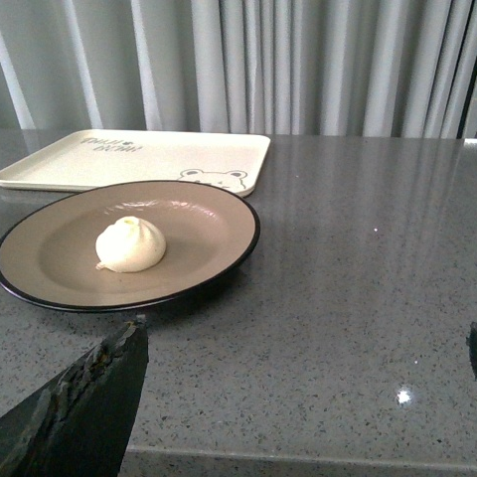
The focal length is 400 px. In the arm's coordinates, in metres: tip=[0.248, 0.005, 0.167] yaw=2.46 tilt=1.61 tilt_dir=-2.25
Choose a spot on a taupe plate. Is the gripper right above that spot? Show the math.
Taupe plate: pixel (45, 260)
Where the gripper would land: below the image
Error right in the image ≈ -0.201 m
Error up in the image ≈ 0.209 m
Image right, in the arm's axes = (cos(yaw), sin(yaw)) = (cos(2.46), sin(2.46)) = (-0.777, 0.630)
Image up, in the arm's axes = (-sin(yaw), cos(yaw)) = (-0.630, -0.777)
Move = error right × image right + error up × image up = -0.201 × (-0.777, 0.630) + 0.209 × (-0.630, -0.777) = (0.025, -0.289) m
Target = tip + move = (0.248, 0.005) + (0.025, -0.289) = (0.273, -0.284) m
Length of the move = √(0.025² + (-0.289)²) = 0.290 m
Lined up (within 0.02 m)? 0.290 ≥ 0.02, so no
